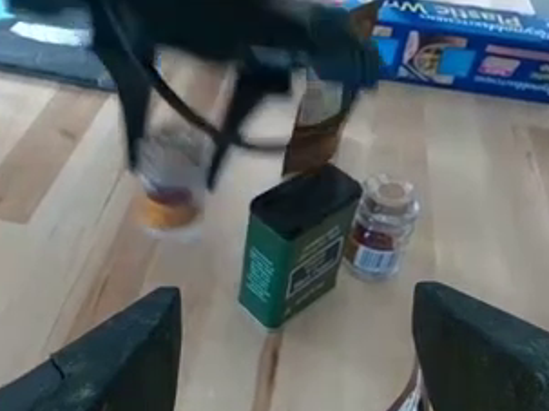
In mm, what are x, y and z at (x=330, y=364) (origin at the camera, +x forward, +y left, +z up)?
(324, -30, -88)

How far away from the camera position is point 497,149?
1.609ft

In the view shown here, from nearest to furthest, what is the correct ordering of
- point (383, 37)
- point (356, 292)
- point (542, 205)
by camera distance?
point (356, 292)
point (542, 205)
point (383, 37)

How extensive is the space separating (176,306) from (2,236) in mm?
309

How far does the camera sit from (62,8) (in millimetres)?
259

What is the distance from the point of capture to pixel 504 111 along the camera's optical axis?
0.537 m

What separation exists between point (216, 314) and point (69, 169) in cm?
16.4

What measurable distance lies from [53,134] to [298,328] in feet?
0.804

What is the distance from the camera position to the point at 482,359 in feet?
0.269

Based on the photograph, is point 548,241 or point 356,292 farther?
point 548,241

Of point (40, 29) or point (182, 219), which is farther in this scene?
point (40, 29)

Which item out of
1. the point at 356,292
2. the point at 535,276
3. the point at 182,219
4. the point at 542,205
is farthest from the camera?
the point at 542,205

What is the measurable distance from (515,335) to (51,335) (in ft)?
0.936

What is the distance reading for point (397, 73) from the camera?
54.6cm

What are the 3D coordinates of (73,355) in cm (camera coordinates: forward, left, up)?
(7.4, 2.6, -1.9)

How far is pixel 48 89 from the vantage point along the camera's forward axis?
0.486 m

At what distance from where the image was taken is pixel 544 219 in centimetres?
43.4

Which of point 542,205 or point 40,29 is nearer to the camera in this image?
point 542,205

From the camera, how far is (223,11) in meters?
0.226

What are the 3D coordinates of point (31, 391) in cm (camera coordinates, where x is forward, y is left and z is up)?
(6.4, 2.7, -2.1)

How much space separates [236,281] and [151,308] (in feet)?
0.882

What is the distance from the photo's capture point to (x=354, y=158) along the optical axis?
46.2 centimetres

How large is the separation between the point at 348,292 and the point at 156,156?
0.143 metres
